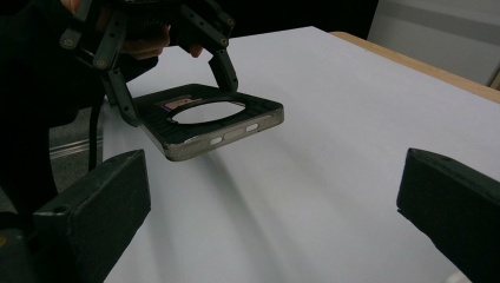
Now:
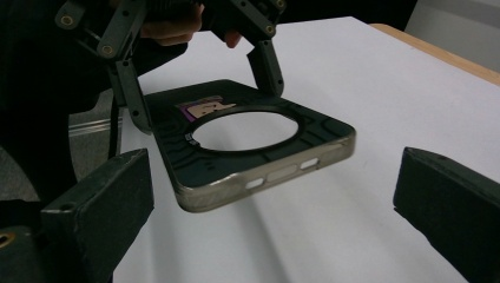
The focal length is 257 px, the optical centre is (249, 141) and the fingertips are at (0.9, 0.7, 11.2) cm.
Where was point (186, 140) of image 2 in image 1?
[168, 121]
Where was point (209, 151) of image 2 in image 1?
[185, 125]
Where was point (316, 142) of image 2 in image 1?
[256, 113]
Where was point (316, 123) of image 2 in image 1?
[258, 104]
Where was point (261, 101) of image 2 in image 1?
[221, 95]
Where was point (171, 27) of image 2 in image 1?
[145, 44]
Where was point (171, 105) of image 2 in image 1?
[151, 104]
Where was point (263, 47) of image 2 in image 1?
[220, 55]
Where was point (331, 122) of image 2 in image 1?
[268, 102]
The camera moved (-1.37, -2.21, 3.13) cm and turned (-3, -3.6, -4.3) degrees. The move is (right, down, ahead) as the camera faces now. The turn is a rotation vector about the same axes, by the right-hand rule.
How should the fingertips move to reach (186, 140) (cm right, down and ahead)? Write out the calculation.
In image 1: (168, 121)
Lens distortion: small
Without the rotation = (168, 121) rotated by (3, 3.6, 4.3) degrees = (187, 103)
Shift in y = 103 - 140 = -37 px
Pixels from centre = 103 - 141 = -38 px
Depth = (focal length × move down - pixels from centre × move ahead) / shift = (257 × (-2.21) - (-38) × 3.13) / (-37) = (-567.97 - (-118.94)) / (-37) = -449.03 / (-37) = 12.1 cm
Right of the camera = (x - centre x) × depth / focal length = (186 - 249) × 12.1 / 257 = -3.0 cm
Down from the camera = (y - centre y) × depth / focal length = (140 - 141) × 12.1 / 257 = 0.0 cm
Offset = (right, down, depth) - fingertips = (-3.0, 0.0, 12.1) - (0.9, 0.7, 11.2) = (-3.9, -0.7, 0.9) cm
If I closed now, would that point be between the fingertips? maybe
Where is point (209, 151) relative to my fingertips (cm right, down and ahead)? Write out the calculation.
In image 1: (185, 125)
Lens distortion: small
Without the rotation = (185, 125) rotated by (3, 3.6, 4.3) degrees = (203, 108)
Shift in y = 108 - 151 = -43 px
Pixels from centre = 108 - 141 = -33 px
Depth = (focal length × move down - pixels from centre × move ahead) / shift = (257 × (-2.21) - (-33) × 3.13) / (-43) = (-567.97 - (-103.29)) / (-43) = -464.68 / (-43) = 10.8 cm
Right of the camera = (x - centre x) × depth / focal length = (209 - 249) × 10.8 / 257 = -1.7 cm
Down from the camera = (y - centre y) × depth / focal length = (151 - 141) × 10.8 / 257 = 0.4 cm
Offset = (right, down, depth) - fingertips = (-1.7, 0.4, 10.8) - (0.9, 0.7, 11.2) = (-2.6, -0.3, -0.4) cm
If I closed now, would that point be between the fingertips? maybe
